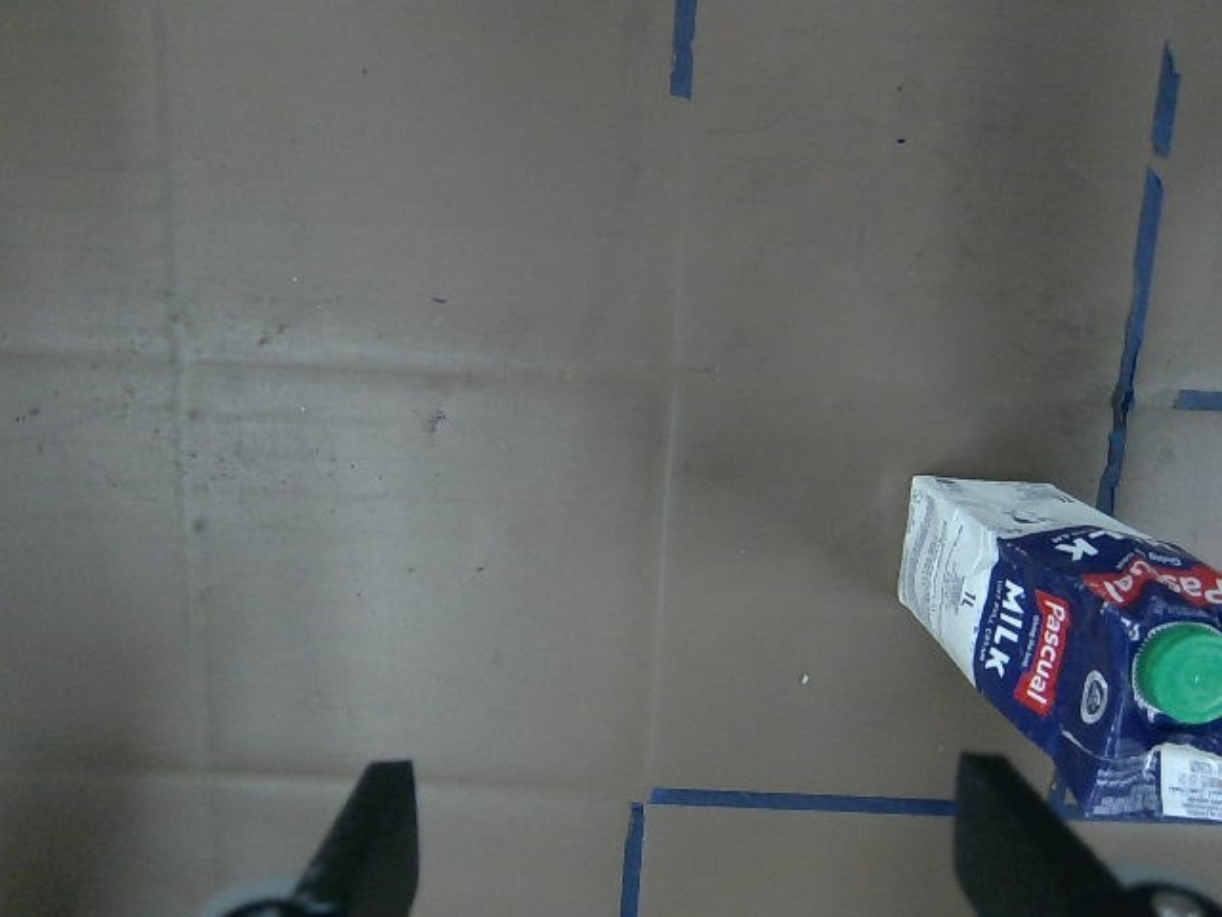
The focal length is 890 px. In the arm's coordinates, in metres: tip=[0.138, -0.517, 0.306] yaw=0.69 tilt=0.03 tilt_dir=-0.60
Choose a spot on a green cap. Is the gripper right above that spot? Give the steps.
Green cap: pixel (1177, 667)
Going straight down, the gripper lands at: (638, 496)
Error right in the picture ≈ 0.165 m
Error up in the picture ≈ -0.028 m
Picture right, in the arm's axes = (cos(yaw), sin(yaw)) = (cos(0.69), sin(0.69)) = (0.771, 0.637)
Picture up, in the arm's axes = (-sin(yaw), cos(yaw)) = (-0.637, 0.771)
Move = error right × picture right + error up × picture up = 0.165 × (0.771, 0.637) + (-0.028) × (-0.637, 0.771) = (0.145, 0.084) m
Target = tip + move = (0.138, -0.517) + (0.145, 0.084) = (0.283, -0.433) m
Distance to move = √(0.145² + 0.084²) = 0.168 m
Lined up (within 0.02 m)? 0.168 ≥ 0.02, so no
